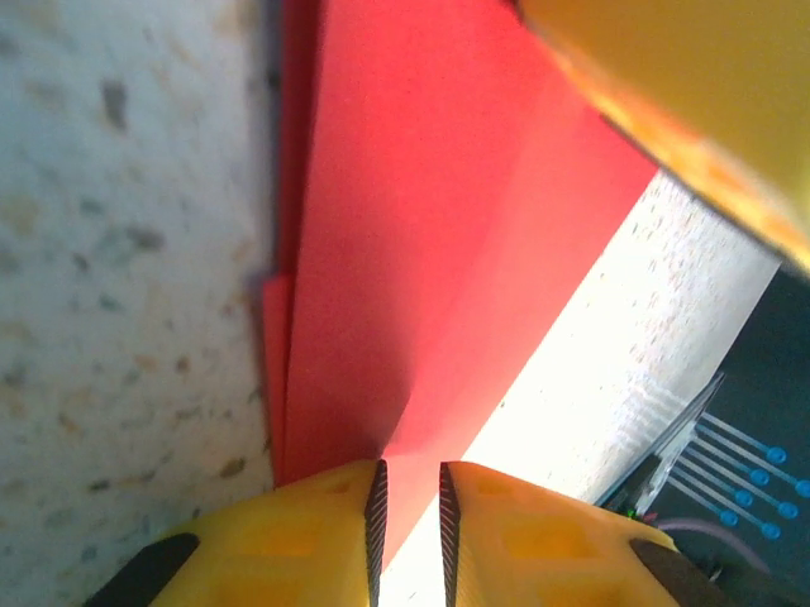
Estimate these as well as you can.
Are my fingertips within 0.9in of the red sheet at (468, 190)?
no
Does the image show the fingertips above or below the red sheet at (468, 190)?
below
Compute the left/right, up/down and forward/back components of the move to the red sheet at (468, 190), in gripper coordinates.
0.3in right, then 2.1in up, then 0.2in forward
